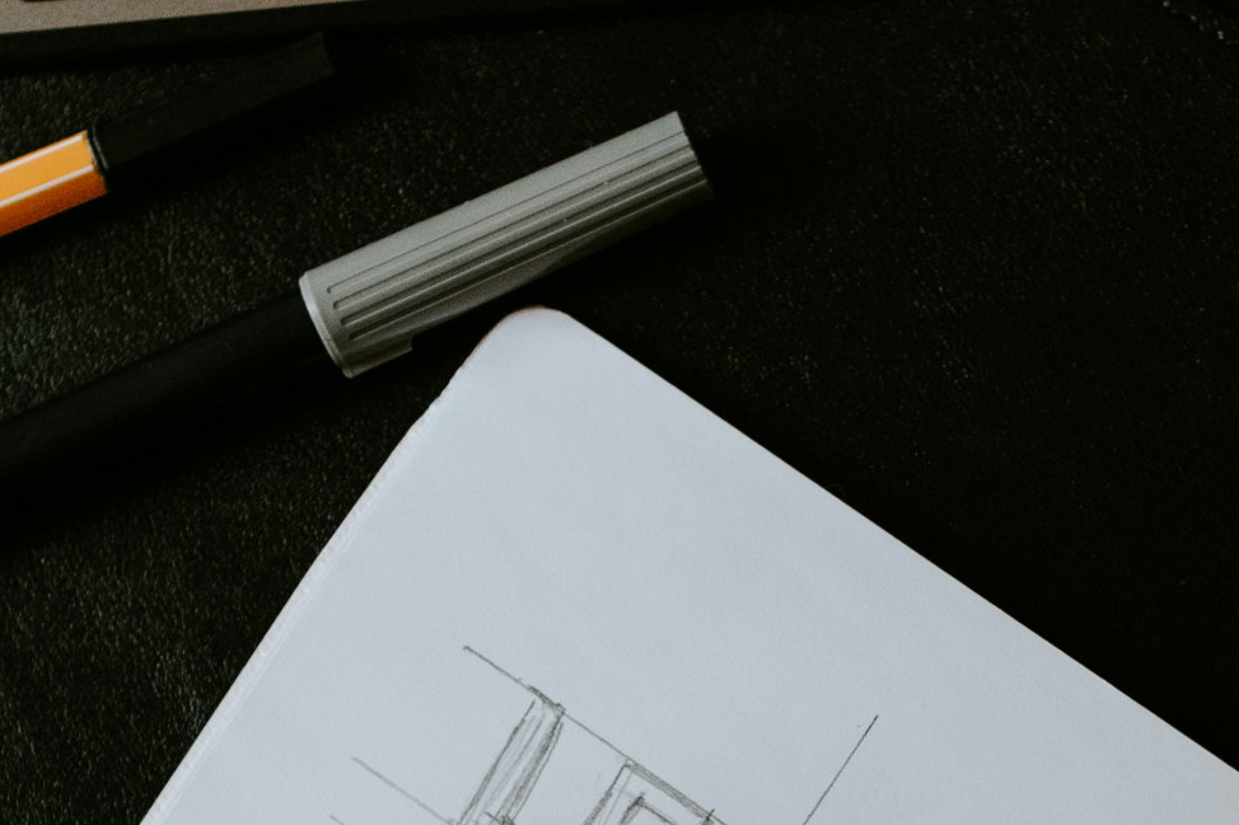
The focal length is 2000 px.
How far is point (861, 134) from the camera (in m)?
0.251
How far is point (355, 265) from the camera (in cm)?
24.5
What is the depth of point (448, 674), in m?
0.248
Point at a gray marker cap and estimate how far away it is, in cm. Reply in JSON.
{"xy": [499, 240], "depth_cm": 24.5}
